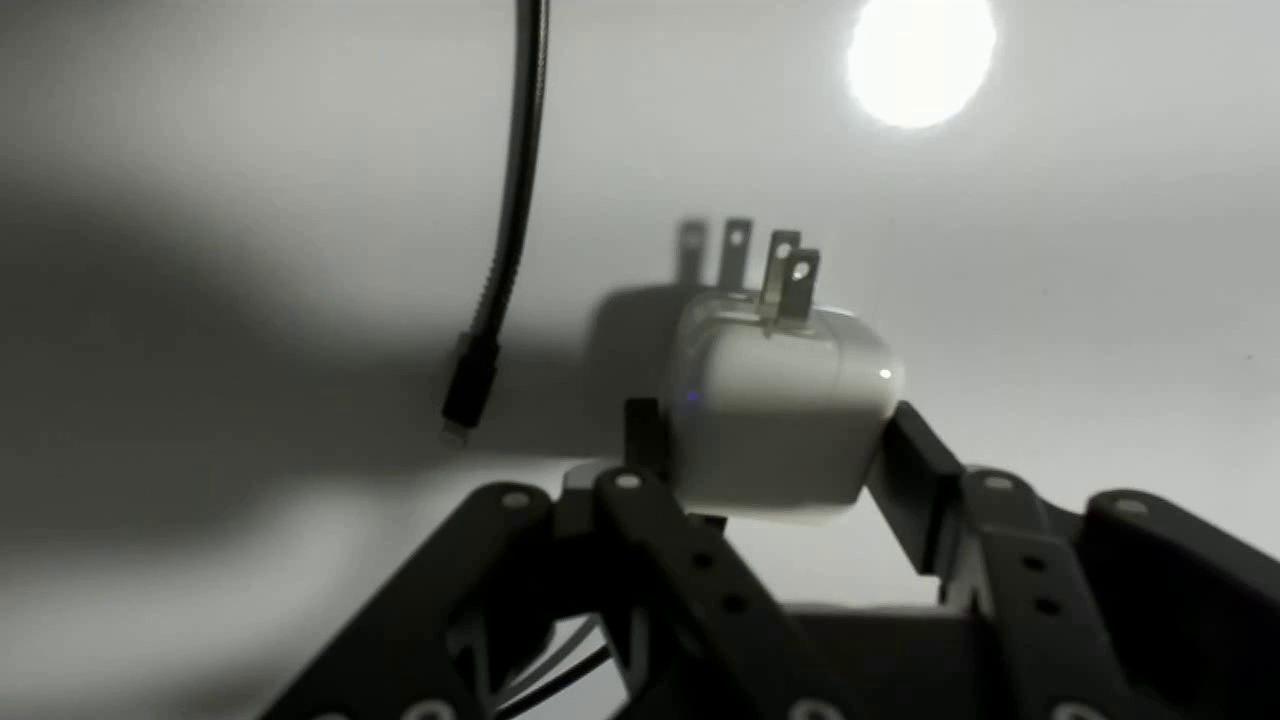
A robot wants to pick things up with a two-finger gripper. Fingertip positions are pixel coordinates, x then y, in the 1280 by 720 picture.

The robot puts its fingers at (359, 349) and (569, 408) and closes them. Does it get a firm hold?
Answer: Yes

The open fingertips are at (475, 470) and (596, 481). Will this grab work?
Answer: No

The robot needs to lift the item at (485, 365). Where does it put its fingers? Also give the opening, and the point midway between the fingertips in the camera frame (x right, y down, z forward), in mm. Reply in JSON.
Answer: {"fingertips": [[371, 328], [573, 392]], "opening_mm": 46, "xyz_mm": [-36, 0, 162]}

